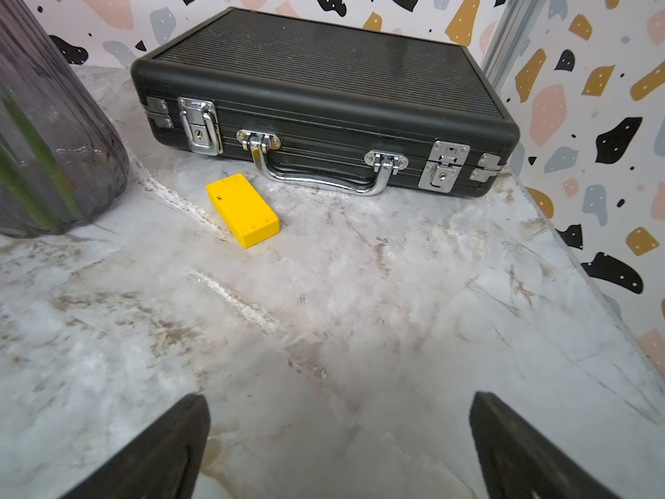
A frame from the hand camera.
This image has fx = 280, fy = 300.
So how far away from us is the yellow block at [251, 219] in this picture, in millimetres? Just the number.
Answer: 200
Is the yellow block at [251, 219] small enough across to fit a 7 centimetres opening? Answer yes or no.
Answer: Yes
